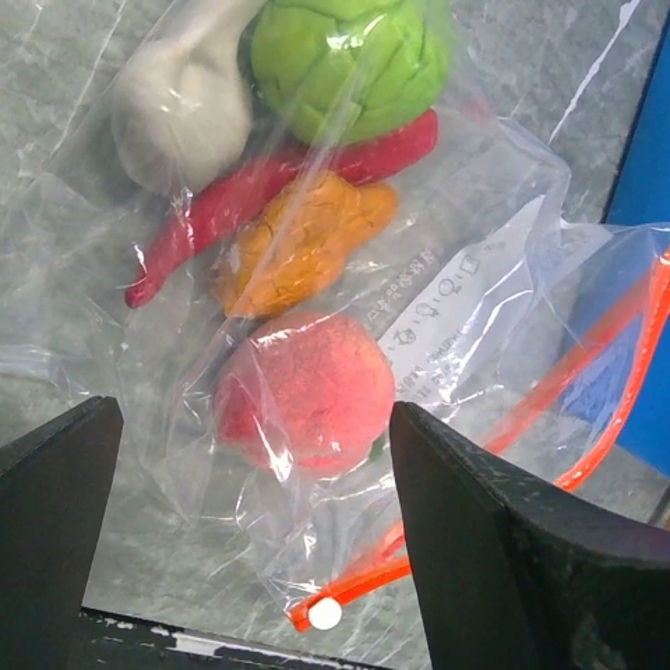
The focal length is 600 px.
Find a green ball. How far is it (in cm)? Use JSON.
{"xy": [351, 56], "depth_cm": 19.2}
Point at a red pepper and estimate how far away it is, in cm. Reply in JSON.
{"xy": [228, 205], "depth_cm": 22.6}
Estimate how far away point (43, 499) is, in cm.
10.3
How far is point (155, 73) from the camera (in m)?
0.189
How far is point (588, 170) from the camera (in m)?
0.364
